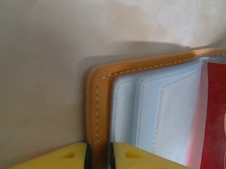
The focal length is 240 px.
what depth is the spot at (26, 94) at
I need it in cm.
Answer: 7.3 centimeters
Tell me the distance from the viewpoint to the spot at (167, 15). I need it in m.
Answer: 0.099 meters
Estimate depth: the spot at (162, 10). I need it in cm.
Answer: 9.6 centimeters
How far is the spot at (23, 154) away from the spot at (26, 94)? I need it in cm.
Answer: 2.1 centimeters
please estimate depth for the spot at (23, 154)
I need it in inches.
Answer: 3.1 inches
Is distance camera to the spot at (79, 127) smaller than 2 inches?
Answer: no
